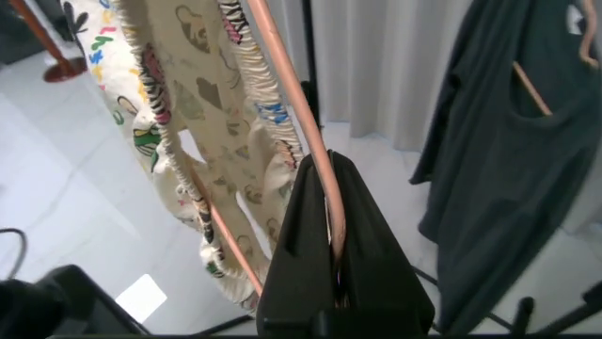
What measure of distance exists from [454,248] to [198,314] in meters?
0.936

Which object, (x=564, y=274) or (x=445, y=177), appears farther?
(x=564, y=274)

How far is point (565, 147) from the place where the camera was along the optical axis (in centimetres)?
35.2

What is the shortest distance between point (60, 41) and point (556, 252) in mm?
3862

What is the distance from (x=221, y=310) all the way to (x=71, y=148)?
1475 millimetres

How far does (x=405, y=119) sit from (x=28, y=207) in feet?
6.500

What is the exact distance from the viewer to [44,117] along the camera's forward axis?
2104mm

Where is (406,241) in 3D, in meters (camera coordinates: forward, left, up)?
(1.228, -0.435, -0.290)

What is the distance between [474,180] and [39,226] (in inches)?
74.09

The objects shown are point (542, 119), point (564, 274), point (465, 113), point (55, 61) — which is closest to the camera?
point (542, 119)

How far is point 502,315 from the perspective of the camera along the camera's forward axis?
3.333ft

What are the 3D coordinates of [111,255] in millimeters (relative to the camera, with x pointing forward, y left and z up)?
(1333, 832, -380)

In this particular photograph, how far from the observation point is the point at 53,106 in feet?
7.136

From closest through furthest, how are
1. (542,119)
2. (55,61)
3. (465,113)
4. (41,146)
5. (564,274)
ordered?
(542,119) < (465,113) < (564,274) < (41,146) < (55,61)

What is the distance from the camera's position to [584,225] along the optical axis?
3.844 ft

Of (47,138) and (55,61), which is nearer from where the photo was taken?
(47,138)

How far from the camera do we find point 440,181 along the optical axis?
27.56 inches

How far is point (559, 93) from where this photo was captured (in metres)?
0.376

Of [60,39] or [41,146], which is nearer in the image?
[41,146]

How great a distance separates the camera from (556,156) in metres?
0.360

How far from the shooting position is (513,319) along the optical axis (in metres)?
1.004

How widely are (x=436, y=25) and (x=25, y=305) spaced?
1.289 meters

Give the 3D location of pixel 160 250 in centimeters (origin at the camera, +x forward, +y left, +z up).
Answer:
(132.6, 60.9, -35.1)
